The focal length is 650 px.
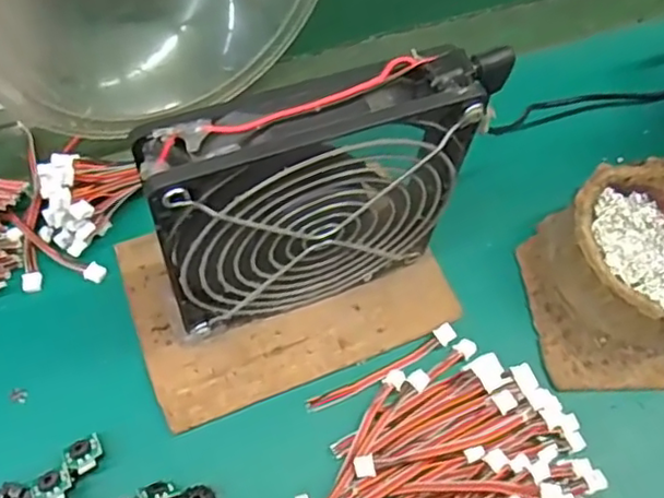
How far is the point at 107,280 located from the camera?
0.306 meters

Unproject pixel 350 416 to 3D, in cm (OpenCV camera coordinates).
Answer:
(0.7, 7.2, 28.5)

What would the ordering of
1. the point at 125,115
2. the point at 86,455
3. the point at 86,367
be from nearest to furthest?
the point at 86,455, the point at 86,367, the point at 125,115

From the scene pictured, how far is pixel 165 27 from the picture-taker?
1.104 feet

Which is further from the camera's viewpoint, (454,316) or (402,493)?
(454,316)

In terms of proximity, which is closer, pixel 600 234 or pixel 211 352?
pixel 211 352

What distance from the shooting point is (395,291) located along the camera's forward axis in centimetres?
31.7

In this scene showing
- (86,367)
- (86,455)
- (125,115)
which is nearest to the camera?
(86,455)

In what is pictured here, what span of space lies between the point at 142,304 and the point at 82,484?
0.080 metres

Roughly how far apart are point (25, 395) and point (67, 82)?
0.143 meters

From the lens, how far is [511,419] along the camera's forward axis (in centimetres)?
28.0

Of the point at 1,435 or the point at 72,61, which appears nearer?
the point at 1,435

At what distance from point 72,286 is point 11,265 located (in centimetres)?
3.1

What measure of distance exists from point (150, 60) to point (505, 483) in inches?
10.09

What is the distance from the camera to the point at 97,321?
297 millimetres

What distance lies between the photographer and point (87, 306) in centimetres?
30.0

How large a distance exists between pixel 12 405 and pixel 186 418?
74 millimetres

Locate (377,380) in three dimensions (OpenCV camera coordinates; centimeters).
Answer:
(2.0, 5.8, 29.3)

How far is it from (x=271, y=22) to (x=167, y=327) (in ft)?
0.543

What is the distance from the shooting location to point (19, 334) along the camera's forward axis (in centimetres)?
29.2

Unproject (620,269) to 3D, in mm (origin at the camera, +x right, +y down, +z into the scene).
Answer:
(141, 10, 325)

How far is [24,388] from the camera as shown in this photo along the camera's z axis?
280 millimetres

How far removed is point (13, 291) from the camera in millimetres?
299
